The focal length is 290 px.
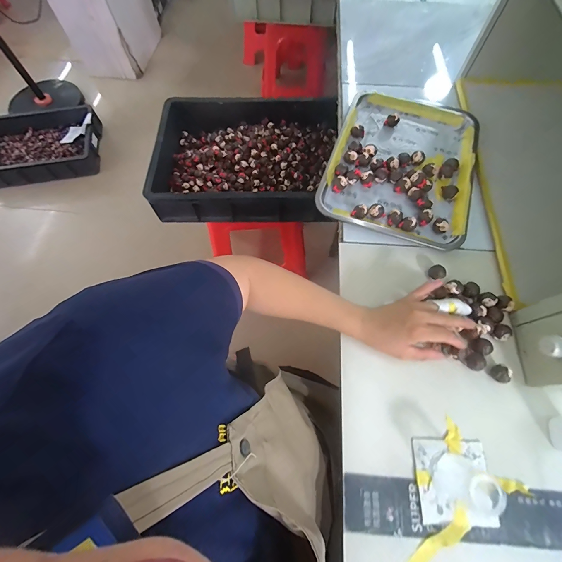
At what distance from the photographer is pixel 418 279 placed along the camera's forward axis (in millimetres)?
475

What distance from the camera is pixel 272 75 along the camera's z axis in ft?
5.297

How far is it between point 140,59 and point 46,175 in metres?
1.319

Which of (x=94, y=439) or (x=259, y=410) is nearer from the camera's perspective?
(x=94, y=439)

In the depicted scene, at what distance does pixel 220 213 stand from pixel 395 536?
2.545 ft

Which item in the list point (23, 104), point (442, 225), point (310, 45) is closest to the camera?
point (442, 225)

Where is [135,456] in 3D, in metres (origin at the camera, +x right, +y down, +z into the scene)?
(-0.083, 0.099, 0.164)

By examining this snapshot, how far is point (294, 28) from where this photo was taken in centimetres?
139.0

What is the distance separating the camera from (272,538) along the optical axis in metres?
0.235

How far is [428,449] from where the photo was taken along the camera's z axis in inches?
14.85

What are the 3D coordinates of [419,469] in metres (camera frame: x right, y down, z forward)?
(0.176, 0.241, 0.367)

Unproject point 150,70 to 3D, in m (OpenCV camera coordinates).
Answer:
(-0.884, -1.424, 1.953)

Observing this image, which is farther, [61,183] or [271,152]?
[61,183]

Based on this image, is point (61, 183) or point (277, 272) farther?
point (61, 183)

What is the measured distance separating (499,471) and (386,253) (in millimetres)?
330

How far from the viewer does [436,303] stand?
40.6cm

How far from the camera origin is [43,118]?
63.14 inches

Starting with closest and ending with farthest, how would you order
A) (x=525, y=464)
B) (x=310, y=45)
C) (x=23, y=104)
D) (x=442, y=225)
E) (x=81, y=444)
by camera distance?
1. (x=81, y=444)
2. (x=525, y=464)
3. (x=442, y=225)
4. (x=310, y=45)
5. (x=23, y=104)

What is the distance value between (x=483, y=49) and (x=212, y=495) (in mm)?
890

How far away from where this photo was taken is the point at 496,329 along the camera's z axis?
428mm

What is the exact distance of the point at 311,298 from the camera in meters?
0.416

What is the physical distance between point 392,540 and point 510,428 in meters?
0.221

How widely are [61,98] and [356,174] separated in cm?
201.9
